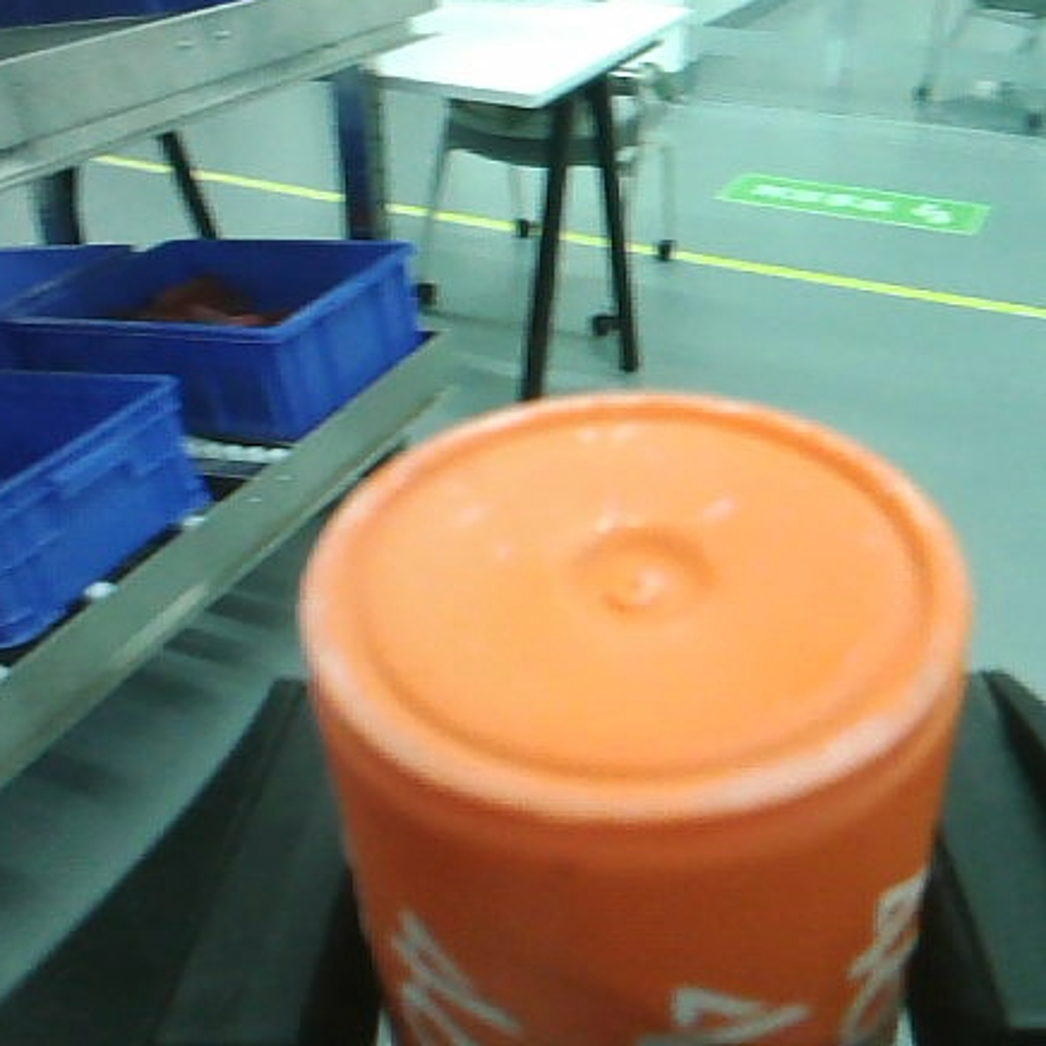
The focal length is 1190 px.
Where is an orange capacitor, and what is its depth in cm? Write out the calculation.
Pixel: (639, 713)
Endpoints: (320, 719), (956, 719)
Size in the image = 956 - 320 = 636 px
True size ~ 4.1 cm
Depth = focal length * true size / size in the image = 1190 * 4.1 / 636 = 7.7 cm
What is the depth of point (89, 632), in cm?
116.9
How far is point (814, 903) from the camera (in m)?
0.072
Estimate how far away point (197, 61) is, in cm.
99.8
